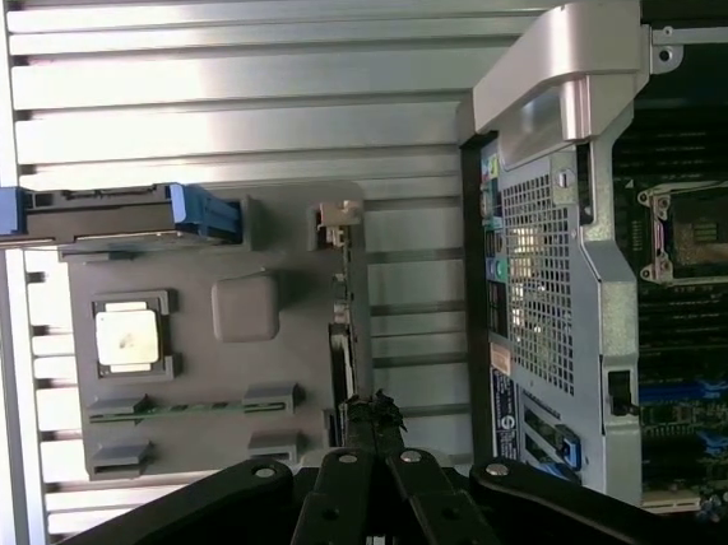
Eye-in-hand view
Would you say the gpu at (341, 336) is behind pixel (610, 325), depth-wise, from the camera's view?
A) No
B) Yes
B
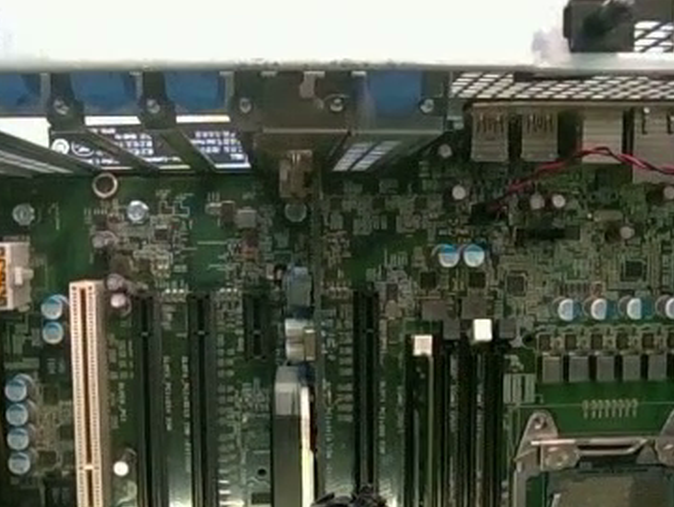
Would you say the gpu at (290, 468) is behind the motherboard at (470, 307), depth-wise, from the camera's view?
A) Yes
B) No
B
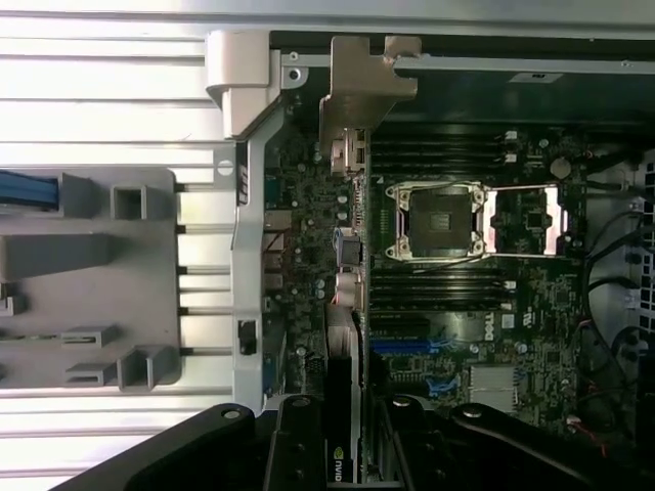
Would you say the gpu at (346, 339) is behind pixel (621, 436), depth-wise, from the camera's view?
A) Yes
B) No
B
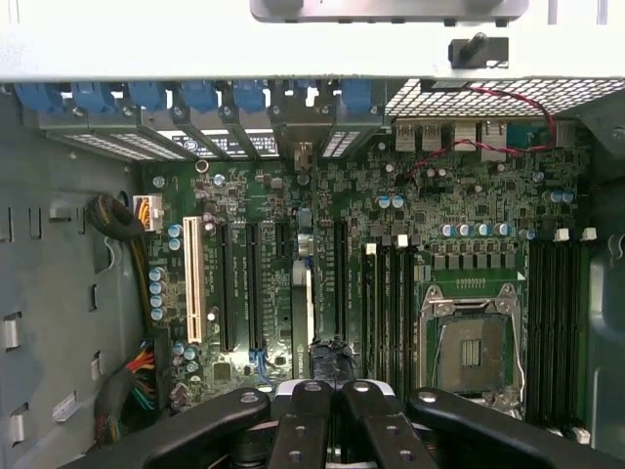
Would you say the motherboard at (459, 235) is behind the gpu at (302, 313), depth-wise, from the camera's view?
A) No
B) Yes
B
